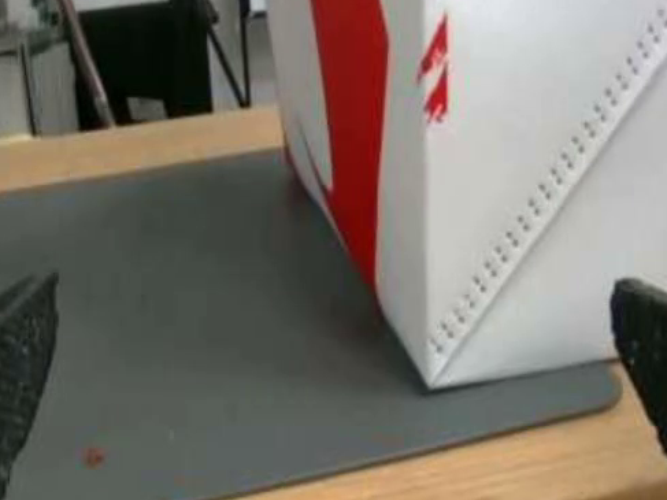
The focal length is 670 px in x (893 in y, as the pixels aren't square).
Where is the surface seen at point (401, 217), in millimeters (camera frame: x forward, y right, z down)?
(203, 20, -7)

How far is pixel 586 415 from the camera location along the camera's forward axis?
0.184m

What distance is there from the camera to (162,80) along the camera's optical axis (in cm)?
237.8

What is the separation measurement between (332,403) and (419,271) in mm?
40

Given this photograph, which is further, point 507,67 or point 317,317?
point 317,317

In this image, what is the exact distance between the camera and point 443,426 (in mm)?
185

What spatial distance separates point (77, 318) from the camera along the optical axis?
28.2cm

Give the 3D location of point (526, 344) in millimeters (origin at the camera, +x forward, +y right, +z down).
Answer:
(201, 56, 21)

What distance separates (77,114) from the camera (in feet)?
8.117

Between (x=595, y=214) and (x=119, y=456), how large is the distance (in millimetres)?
148

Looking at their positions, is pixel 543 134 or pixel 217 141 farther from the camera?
pixel 217 141

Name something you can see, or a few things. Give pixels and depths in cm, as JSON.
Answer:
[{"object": "takeout bag", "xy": [643, 110], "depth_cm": 19.7}]

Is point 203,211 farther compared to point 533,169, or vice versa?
point 203,211

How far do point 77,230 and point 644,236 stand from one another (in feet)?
1.028

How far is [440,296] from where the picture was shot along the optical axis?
19.3 cm

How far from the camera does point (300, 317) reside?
0.851 feet

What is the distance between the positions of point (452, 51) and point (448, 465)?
0.266 ft

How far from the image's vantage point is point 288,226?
36.5 centimetres
